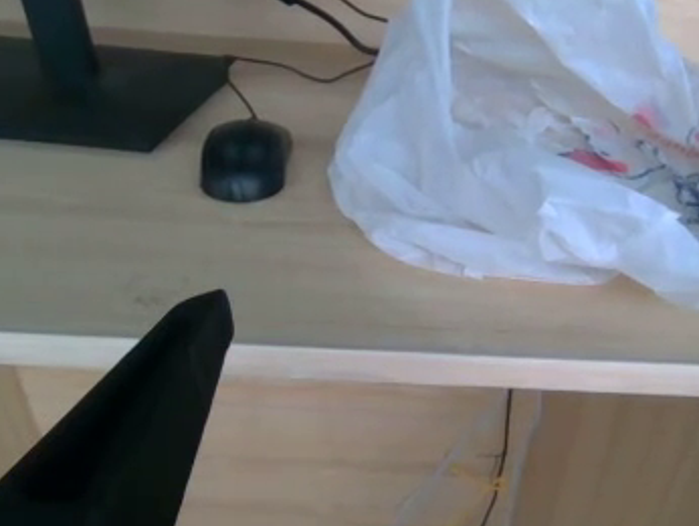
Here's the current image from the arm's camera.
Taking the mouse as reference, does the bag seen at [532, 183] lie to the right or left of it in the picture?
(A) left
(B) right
(B) right
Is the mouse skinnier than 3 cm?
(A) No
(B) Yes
(A) No
